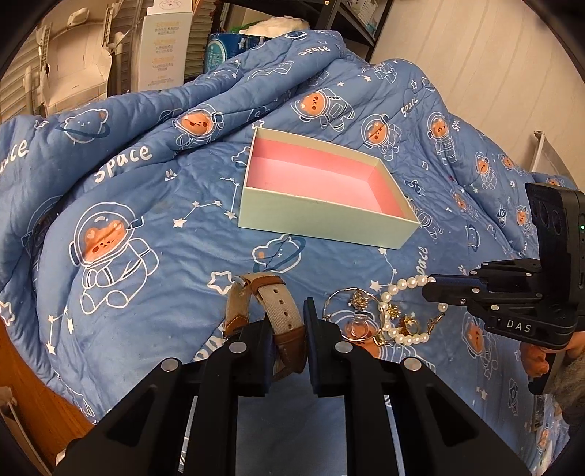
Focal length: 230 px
The distance from the camera to the wristwatch located at (278, 308) comes out to 9.6 cm.
The real-world distance between the box located at (318, 216) and the spot at pixel (294, 432) is approximately 18.3 cm.
The depth of the spot at pixel (179, 166) minus the depth of the spot at pixel (216, 264) comes out to 6.6 cm.
The 3D distance between the spot at pixel (129, 221) and the wristwatch located at (278, 308) comes to 16.7 cm.
The spot at pixel (294, 432) sits 10.7 cm from the camera.
